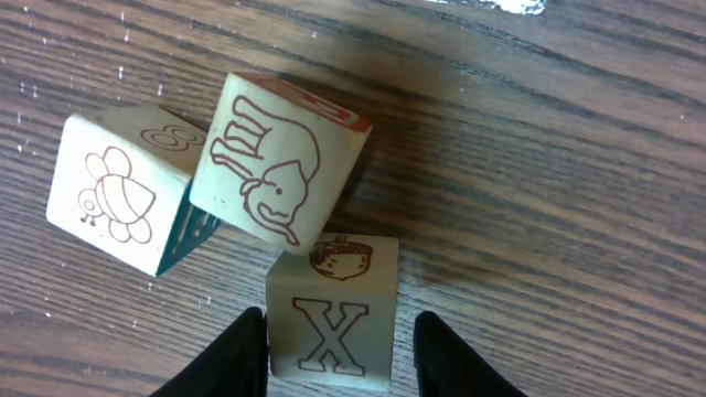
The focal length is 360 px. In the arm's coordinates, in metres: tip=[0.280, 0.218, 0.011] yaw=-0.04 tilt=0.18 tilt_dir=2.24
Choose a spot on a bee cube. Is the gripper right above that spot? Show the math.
Bee cube: at (130, 148)
Where the gripper would land: (349, 328)
Gap right in the image ≈ -0.047 m
Gap up in the image ≈ 0.049 m
Image right, in the arm's axes = (cos(yaw), sin(yaw)) = (cos(-0.04), sin(-0.04)) = (0.999, -0.040)
Image up, in the arm's axes = (-sin(yaw), cos(yaw)) = (0.040, 0.999)
Move = gap right · image right + gap up · image up = -0.047 · (0.999, -0.040) + 0.049 · (0.040, 0.999) = (-0.045, 0.051) m
New position = tip + move = (0.280, 0.218) + (-0.045, 0.051) = (0.235, 0.269) m
Distance to move = √((-0.045)² + 0.051²) = 0.068 m
Lined up (within 0.02 m)? 0.068 ≥ 0.02, so no
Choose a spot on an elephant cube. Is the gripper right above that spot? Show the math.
Elephant cube: at (285, 141)
Where the gripper would land: (349, 328)
Gap right in the image ≈ -0.011 m
Gap up in the image ≈ 0.051 m
Image right, in the arm's axes = (cos(yaw), sin(yaw)) = (cos(-0.04), sin(-0.04)) = (0.999, -0.040)
Image up, in the arm's axes = (-sin(yaw), cos(yaw)) = (0.040, 0.999)
Move = gap right · image right + gap up · image up = -0.011 · (0.999, -0.040) + 0.051 · (0.040, 0.999) = (-0.009, 0.051) m
New position = tip + move = (0.280, 0.218) + (-0.009, 0.051) = (0.271, 0.269) m
Distance to move = √((-0.009)² + 0.051²) = 0.052 m
Lined up (within 0.02 m)? 0.052 ≥ 0.02, so no
